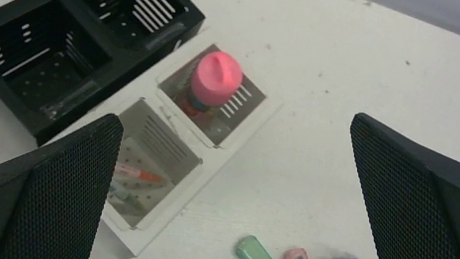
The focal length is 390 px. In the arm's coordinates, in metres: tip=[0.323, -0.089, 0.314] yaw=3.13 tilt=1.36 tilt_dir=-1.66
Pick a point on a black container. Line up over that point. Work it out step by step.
Black container: pixel (62, 46)
Going straight down, the gripper lands at: (155, 214)
Gap right in the image ≈ -0.104 m
Gap up in the image ≈ 0.173 m
Image right, in the arm's axes = (cos(yaw), sin(yaw)) = (cos(3.13), sin(3.13)) = (-1.000, 0.012)
Image up, in the arm's axes = (-sin(yaw), cos(yaw)) = (-0.012, -1.000)
Move = gap right × image right + gap up × image up = -0.104 × (-1.000, 0.012) + 0.173 × (-0.012, -1.000) = (0.102, -0.174) m
Target = tip + move = (0.323, -0.089) + (0.102, -0.174) = (0.425, -0.263) m
Distance to move = √(0.102² + (-0.174)²) = 0.202 m
Already lined up (within 0.02 m)? 0.202 ≥ 0.02, so no
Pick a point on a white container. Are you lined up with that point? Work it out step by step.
White container: pixel (163, 143)
Going straight down, the gripper lands at: (155, 214)
Gap right in the image ≈ 0.006 m
Gap up in the image ≈ 0.068 m
Image right, in the arm's axes = (cos(yaw), sin(yaw)) = (cos(3.13), sin(3.13)) = (-1.000, 0.012)
Image up, in the arm's axes = (-sin(yaw), cos(yaw)) = (-0.012, -1.000)
Move = gap right × image right + gap up × image up = 0.006 × (-1.000, 0.012) + 0.068 × (-0.012, -1.000) = (-0.007, -0.068) m
Target = tip + move = (0.323, -0.089) + (-0.007, -0.068) = (0.316, -0.157) m
Distance to move = √((-0.007)² + (-0.068)²) = 0.068 m
Lined up (within 0.02 m)? 0.068 ≥ 0.02, so no
